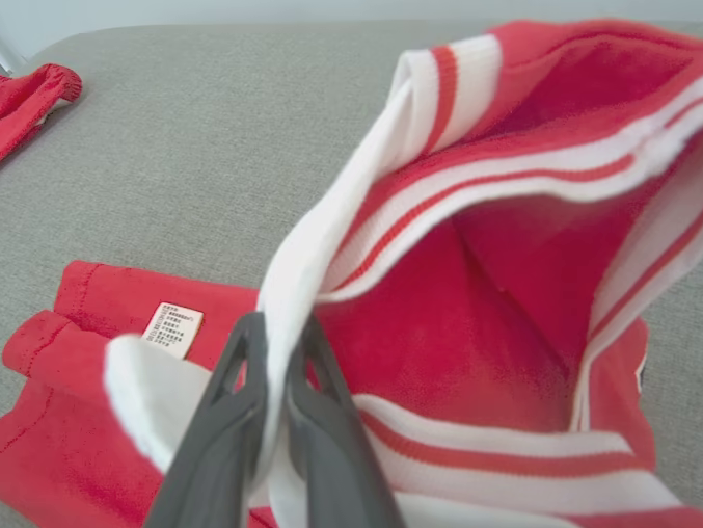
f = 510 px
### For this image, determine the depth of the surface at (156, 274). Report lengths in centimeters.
It's 26.3 centimeters away.

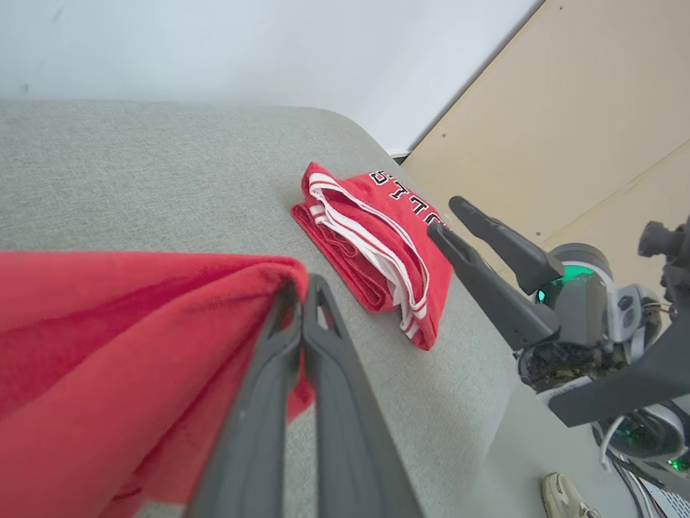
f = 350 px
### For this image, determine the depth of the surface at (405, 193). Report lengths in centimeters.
It's 46.1 centimeters away.

